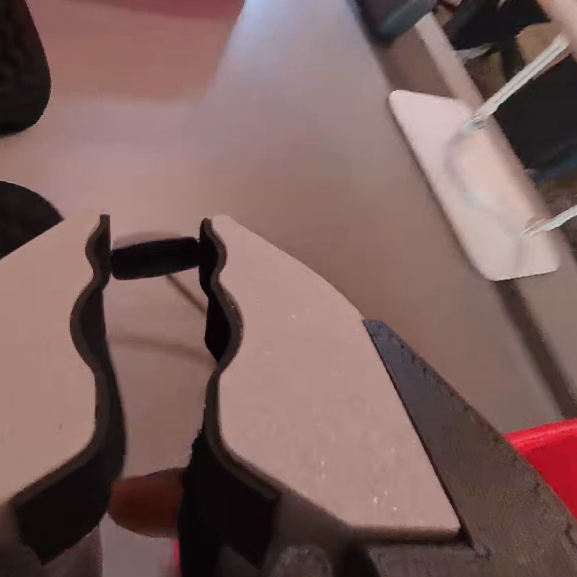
Q1. Distance of the spot at (136, 429) from the lens? In centimetres, please.
A1. 29.8 cm

Q2. Measure the straight-line distance from the spot at (136, 429) to the spot at (451, 116). In centimetres, please.
A2. 55.9 cm

Q3. Depth reading at the spot at (473, 2)? In centimetres, please.
A3. 198.9 cm

Q4. how far past the spot at (106, 103) is the spot at (509, 53), depth-wise
In centimetres, please.
A4. 234.1 cm

Q5. Work out how far the spot at (509, 53) is from the spot at (473, 2). In centimetres, please.
A5. 80.9 cm

Q6. Which has the larger distance to the camera, the spot at (451, 116) or the spot at (330, 110)?
A6. The spot at (451, 116)

